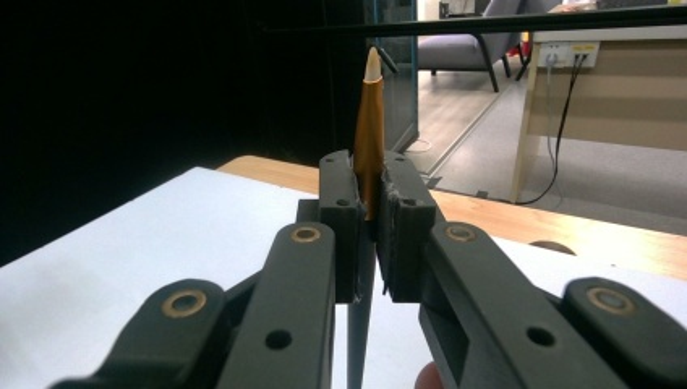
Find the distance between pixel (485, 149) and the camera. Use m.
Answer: About 2.11 meters.
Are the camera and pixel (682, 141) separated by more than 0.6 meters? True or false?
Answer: True
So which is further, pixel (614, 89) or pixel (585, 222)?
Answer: Pixel (614, 89) is farther.
